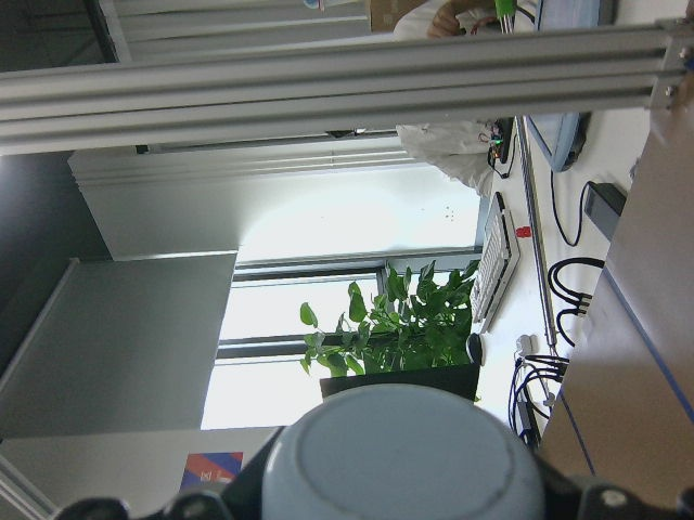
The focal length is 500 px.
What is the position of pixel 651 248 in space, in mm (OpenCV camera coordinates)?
(290, -11, 483)

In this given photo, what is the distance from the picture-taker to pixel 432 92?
410 mm

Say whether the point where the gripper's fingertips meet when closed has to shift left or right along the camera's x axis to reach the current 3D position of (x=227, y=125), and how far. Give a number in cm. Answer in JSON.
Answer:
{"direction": "left", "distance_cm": 11.4}

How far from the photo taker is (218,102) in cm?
41.0

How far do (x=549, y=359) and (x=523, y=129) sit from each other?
1.255ft

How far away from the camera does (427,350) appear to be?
3.08 m

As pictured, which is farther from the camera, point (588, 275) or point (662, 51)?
point (588, 275)

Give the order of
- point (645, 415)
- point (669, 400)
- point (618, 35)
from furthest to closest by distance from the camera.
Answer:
point (645, 415) > point (669, 400) > point (618, 35)

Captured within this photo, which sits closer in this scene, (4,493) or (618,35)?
(618,35)

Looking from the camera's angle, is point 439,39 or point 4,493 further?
point 4,493

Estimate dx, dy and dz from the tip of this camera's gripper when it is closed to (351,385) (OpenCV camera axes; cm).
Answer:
(-0.7, 18.9, 83.3)

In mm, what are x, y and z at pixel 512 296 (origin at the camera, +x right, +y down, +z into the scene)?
(388, 86, 1202)

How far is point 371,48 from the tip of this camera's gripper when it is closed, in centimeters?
33.0

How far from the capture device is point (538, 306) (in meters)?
1.03

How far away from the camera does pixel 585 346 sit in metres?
0.64

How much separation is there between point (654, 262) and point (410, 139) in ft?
3.94

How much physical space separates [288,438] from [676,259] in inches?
17.61

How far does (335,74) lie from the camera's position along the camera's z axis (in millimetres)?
403

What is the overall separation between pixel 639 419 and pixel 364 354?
8.590ft

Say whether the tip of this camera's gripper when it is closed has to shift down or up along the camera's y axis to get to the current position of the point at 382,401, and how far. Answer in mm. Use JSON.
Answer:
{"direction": "up", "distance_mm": 21}

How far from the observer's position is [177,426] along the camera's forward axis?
2.95 m

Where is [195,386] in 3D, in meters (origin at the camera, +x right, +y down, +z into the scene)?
(-0.972, 0.800, 3.194)

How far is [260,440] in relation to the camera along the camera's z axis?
5.41 inches

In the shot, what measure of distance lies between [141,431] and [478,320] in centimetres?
230.1

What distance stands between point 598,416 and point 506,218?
619mm

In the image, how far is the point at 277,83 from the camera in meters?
0.41

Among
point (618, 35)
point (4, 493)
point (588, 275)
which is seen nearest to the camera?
point (618, 35)
